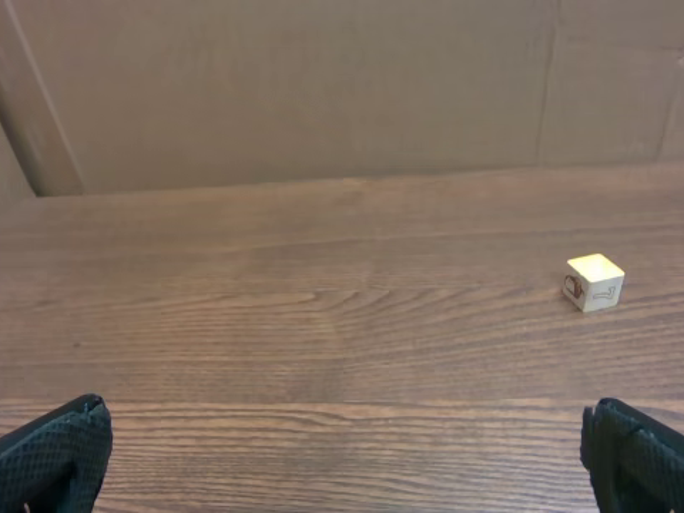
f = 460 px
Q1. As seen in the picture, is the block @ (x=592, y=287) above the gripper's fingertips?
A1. Yes.

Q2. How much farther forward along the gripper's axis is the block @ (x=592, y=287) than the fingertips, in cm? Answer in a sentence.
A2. The forward offset of the block @ (x=592, y=287) from the gripper's fingertips along the approach axis is 22.6 cm.

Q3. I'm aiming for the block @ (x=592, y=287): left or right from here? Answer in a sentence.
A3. To bring the tool in line with the block @ (x=592, y=287), nudge it right.

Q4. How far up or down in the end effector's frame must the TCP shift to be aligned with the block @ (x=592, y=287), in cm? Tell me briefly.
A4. Shift 9.7 cm down.

